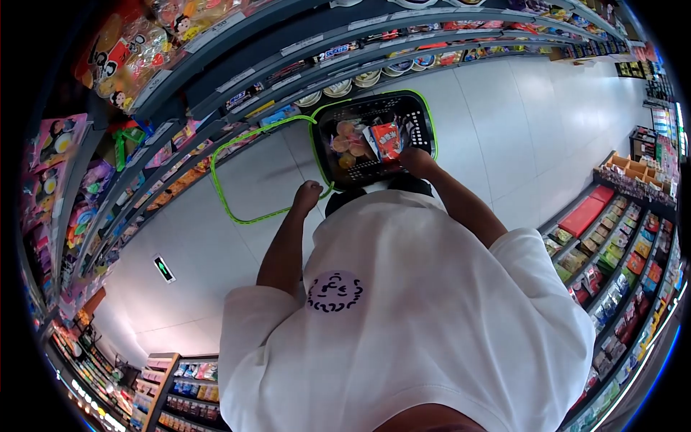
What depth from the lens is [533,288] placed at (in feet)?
0.562

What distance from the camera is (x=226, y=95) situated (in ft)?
1.380

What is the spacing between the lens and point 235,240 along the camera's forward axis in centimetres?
134.0

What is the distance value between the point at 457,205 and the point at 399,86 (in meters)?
1.025

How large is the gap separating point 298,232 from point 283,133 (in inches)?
33.39

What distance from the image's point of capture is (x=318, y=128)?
0.830 meters

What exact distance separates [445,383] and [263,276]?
1.186 ft

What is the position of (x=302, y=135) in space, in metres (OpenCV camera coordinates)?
(-0.311, -0.450, 1.215)

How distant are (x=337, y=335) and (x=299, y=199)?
42.7cm

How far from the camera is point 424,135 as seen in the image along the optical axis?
0.948 meters

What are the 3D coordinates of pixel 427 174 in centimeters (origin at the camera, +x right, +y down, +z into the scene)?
(16.9, -9.2, 50.2)

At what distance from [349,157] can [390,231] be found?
0.858 meters

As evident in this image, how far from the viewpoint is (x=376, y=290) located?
248 millimetres

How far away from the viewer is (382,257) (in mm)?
299

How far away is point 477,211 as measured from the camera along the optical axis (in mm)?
371

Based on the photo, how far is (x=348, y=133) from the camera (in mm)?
1073

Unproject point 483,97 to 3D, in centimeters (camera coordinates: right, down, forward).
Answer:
(86.0, -77.9, 117.3)
